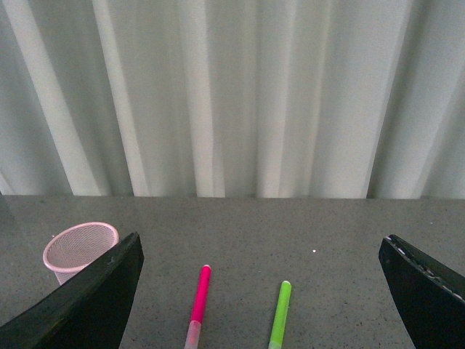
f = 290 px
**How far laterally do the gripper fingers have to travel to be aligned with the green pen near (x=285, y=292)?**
Right by 6.6cm.

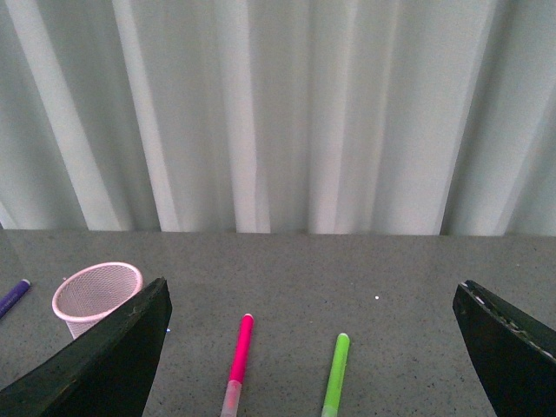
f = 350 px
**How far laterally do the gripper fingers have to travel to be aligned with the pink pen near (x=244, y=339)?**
Left by 4.9cm.

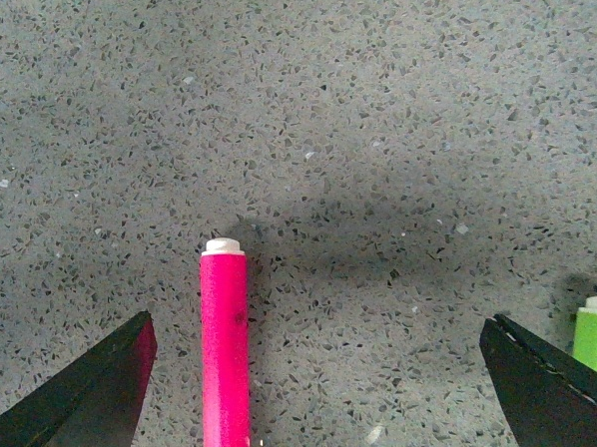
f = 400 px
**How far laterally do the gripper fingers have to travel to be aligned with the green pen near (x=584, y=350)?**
Right by 8.3cm.

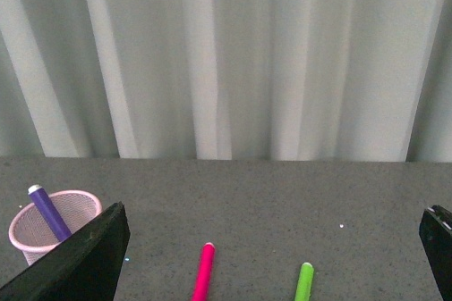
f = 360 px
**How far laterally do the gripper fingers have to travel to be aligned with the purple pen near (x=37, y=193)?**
Left by 23.5cm.

